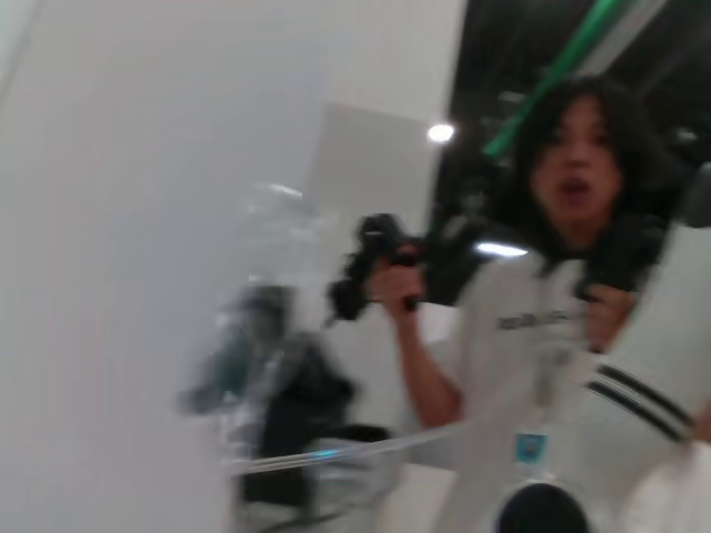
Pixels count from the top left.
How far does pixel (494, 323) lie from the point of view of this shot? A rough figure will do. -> Its depth is about 4 ft.
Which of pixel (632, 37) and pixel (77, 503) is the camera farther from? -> Probably pixel (632, 37).
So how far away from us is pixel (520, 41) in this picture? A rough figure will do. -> It's 15 ft away.
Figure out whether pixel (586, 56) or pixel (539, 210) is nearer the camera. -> Pixel (539, 210), by the look of it.
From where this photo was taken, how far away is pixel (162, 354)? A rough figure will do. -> It's 3 ft away.
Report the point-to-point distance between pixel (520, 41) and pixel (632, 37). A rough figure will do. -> I'd say 3 ft.
